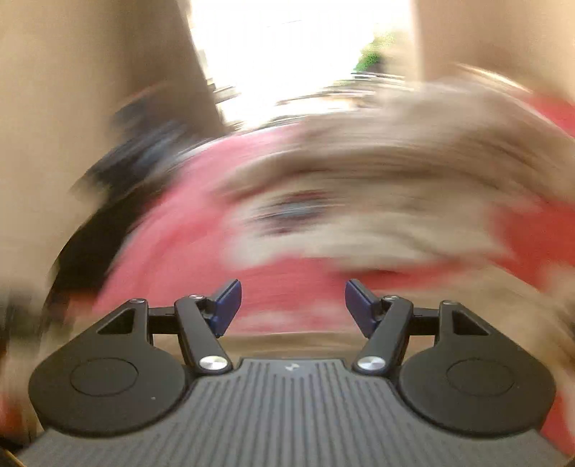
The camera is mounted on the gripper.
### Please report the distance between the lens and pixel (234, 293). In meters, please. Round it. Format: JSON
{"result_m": 0.12}

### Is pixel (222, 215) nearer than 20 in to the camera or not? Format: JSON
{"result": true}

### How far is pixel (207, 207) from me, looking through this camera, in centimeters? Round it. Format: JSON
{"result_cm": 43}

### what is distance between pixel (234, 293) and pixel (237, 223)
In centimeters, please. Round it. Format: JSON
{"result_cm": 26}

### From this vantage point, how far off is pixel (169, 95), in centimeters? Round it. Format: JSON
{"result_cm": 146}

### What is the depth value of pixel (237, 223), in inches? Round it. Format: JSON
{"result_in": 15}

